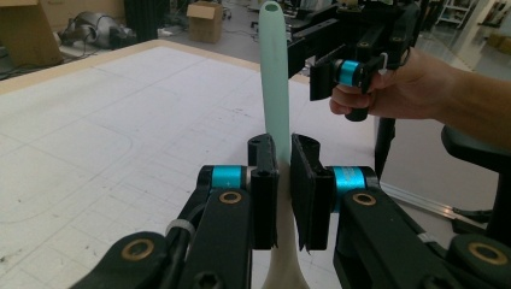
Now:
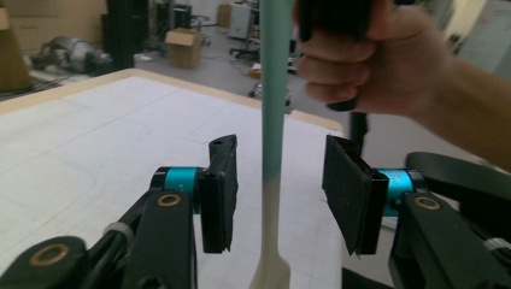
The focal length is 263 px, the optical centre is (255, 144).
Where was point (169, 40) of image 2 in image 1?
[190, 13]
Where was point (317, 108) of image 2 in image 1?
hidden
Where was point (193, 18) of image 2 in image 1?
out of view
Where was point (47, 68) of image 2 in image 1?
[74, 43]
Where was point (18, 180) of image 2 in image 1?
[63, 140]
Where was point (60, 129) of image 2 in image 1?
[96, 95]
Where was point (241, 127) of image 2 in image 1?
hidden
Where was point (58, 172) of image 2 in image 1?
[97, 135]
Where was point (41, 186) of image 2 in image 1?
[83, 146]
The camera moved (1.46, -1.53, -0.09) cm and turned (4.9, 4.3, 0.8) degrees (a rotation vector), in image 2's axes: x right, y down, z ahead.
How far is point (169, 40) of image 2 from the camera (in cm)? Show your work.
In image 1: (190, 13)
Lens distortion: small
Without the rotation = (190, 13) rotated by (-4.9, -4.3, -0.8) degrees = (170, 39)
Disparity in x = 170 - 169 = 1 px, too small to triangulate
Estimated depth: about 277.9 cm
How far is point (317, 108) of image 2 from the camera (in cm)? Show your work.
In image 1: hidden, so can't triangulate
Estimated depth: about 250.5 cm
